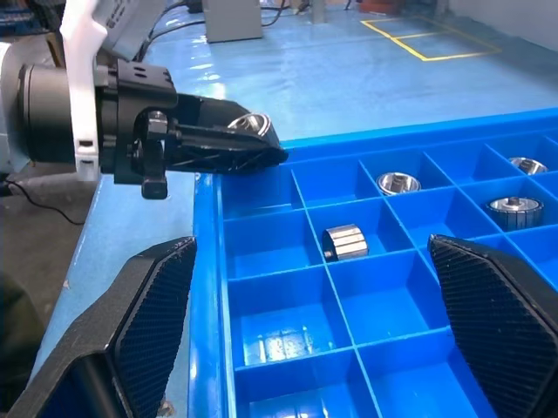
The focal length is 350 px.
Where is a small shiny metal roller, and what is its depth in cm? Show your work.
Location: (392, 183)
Edges: (378, 185), (416, 179)
Size in pixels = √((416 − 378)² + (185 − 179)²) = 38 px
Real size ≈ 3.0 cm
Distance from the camera = focal length × real size ÷ size in pixels = 350 × 3.0 ÷ 38 = 27.6 cm
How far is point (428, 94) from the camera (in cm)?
48.6
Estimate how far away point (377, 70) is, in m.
0.579
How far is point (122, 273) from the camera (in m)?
0.076
